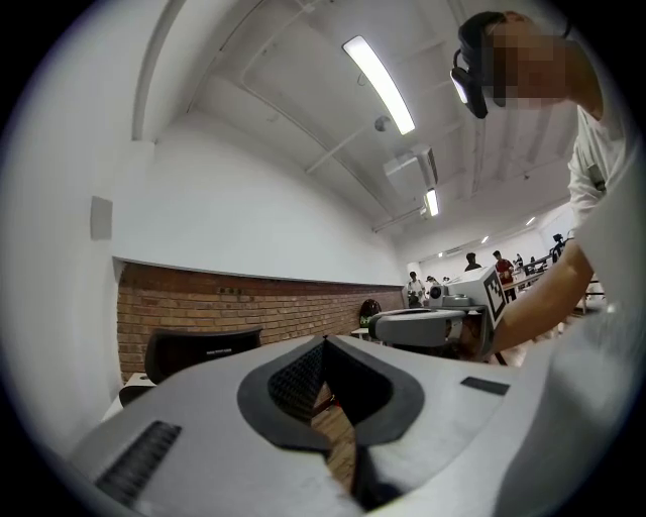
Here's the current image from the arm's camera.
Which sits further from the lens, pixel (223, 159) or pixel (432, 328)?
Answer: I'd go with pixel (223, 159).
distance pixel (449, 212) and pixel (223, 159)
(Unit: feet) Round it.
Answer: Approximately 18 ft.
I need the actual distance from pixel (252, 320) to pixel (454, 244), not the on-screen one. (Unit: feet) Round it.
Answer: Around 17 ft.
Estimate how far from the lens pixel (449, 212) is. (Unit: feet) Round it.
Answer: Its depth is about 13 ft.
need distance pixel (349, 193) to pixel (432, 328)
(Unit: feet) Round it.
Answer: My estimate is 10 ft.
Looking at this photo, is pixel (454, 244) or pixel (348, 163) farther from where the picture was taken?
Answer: Looks like pixel (454, 244).
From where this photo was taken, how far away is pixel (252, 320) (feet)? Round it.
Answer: Pixel (252, 320) sits about 4 ft away.
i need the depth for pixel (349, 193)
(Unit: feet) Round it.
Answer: Depth: 10 ft.
